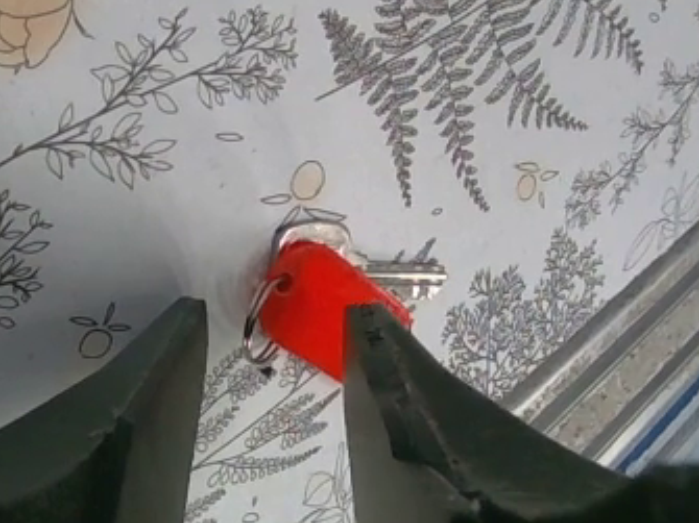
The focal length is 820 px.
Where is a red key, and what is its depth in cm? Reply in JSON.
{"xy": [318, 286], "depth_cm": 15.9}
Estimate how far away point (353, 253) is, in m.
0.174
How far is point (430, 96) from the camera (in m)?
0.179
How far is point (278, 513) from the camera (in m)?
0.178
